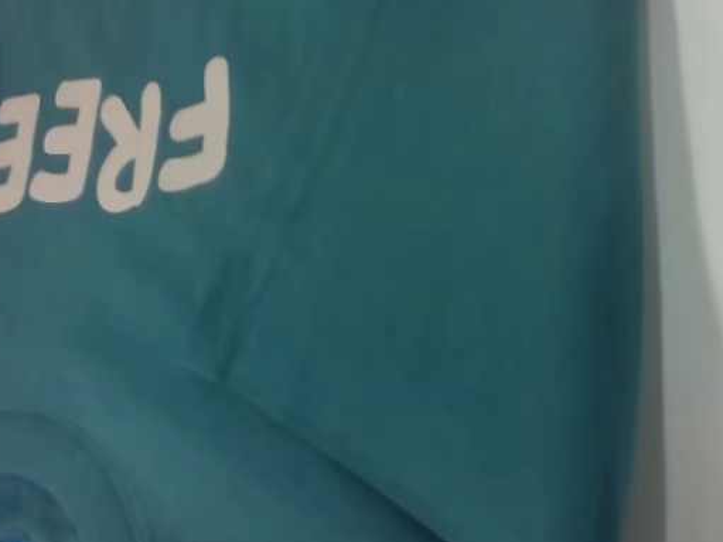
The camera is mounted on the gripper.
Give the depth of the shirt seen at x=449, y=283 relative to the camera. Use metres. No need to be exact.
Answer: 0.25
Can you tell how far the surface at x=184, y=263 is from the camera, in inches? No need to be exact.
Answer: 12
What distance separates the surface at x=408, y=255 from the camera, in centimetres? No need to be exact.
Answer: 26
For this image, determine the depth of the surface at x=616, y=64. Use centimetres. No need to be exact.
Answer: 23
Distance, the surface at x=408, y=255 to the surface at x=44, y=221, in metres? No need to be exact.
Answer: 0.18
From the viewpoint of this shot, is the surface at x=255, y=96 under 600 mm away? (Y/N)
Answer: Y.
